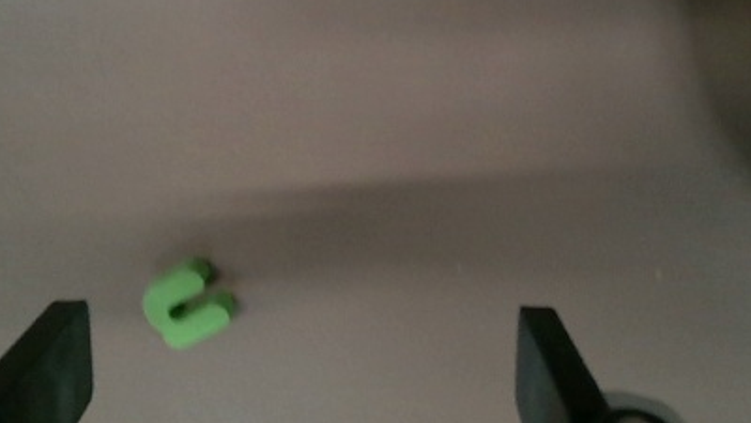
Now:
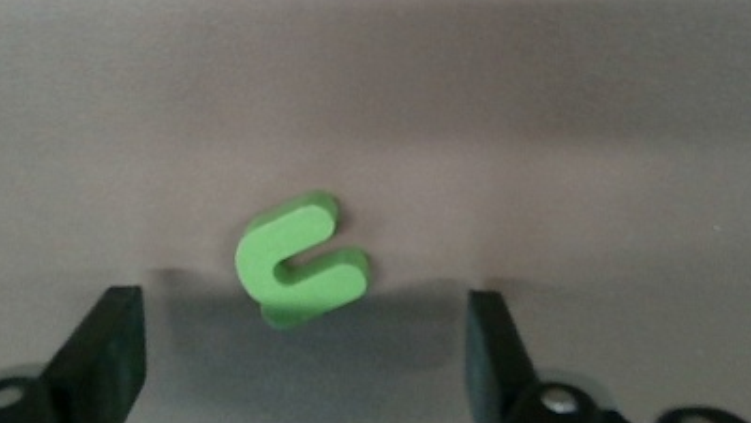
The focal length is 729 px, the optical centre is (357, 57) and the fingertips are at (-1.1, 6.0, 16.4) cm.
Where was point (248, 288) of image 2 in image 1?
[153, 324]
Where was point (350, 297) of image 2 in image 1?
[220, 326]
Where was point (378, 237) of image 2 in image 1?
[238, 284]
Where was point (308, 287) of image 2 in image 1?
[192, 322]
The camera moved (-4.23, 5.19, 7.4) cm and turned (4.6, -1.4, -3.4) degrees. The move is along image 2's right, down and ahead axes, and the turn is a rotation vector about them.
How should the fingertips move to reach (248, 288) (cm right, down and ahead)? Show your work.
In image 1: (153, 324)
Lens distortion: small
With the camera's turn undone = (153, 324) rotated by (-4.6, 1.4, 3.4) degrees = (148, 378)
Disparity in x = 148 − 248 = -100 px
Pixels from centre = 148 − 357 = -209 px
Depth = (focal length × move right − pixels from centre × move ahead) ÷ disparity = (729 × (-4.23) − (-209) × 7.4) ÷ (-100) = (-3083.67 − (-1546.6)) ÷ (-100) = -1537.07 ÷ (-100) = 15.4 cm
Right of the camera = (x − centre x) × depth ÷ focal length = (248 − 357) × 15.4 ÷ 729 = -2.3 cm
Down from the camera = (y − centre y) × depth ÷ focal length = (288 − 57) × 15.4 ÷ 729 = 4.9 cm
Offset = (right, down, depth) − fingertips = (-2.3, 4.9, 15.4) − (-1.1, 6.0, 16.4) = (-1.2, -1.1, -1.0) cm
Is that point where the fingertips would close? maybe
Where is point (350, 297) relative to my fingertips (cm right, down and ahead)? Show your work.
In image 1: (220, 326)
Lens distortion: small
With the camera's turn undone = (220, 326) rotated by (-4.6, 1.4, 3.4) degrees = (216, 385)
Disparity in x = 216 − 350 = -134 px
Pixels from centre = 216 − 357 = -141 px
Depth = (focal length × move right − pixels from centre × move ahead) ÷ disparity = (729 × (-4.23) − (-141) × 7.4) ÷ (-134) = (-3083.67 − (-1043.4)) ÷ (-134) = -2040.27 ÷ (-134) = 15.2 cm
Right of the camera = (x − centre x) × depth ÷ focal length = (350 − 357) × 15.2 ÷ 729 = -0.1 cm
Down from the camera = (y − centre y) × depth ÷ focal length = (297 − 57) × 15.2 ÷ 729 = 5.0 cm
Offset = (right, down, depth) − fingertips = (-0.1, 5.0, 15.2) − (-1.1, 6.0, 16.4) = (1.0, -1.0, -1.2) cm
Is that point where the fingertips would close? maybe
